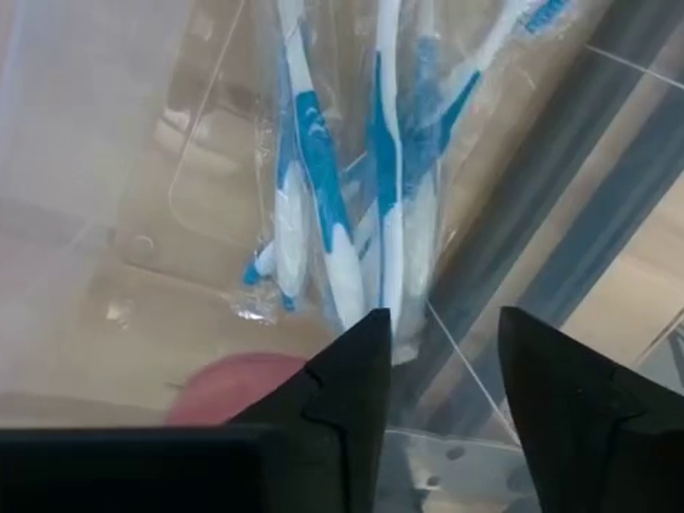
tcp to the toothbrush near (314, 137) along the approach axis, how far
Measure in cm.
6.7 cm
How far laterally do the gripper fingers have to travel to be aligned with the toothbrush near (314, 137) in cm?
4.4 cm left
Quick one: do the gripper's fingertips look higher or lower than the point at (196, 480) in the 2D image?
higher
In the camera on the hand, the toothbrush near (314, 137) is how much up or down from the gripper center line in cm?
3.7 cm up
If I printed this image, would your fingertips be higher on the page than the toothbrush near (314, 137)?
no
